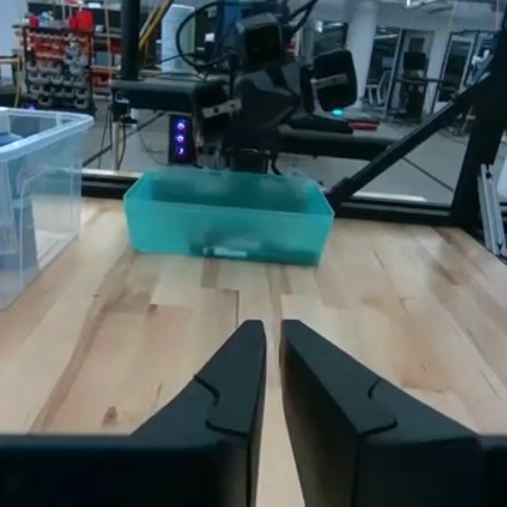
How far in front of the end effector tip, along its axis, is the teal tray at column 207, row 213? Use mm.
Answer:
432
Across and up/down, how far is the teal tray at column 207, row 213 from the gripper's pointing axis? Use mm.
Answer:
left: 41 and down: 80
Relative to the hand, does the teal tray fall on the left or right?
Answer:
left
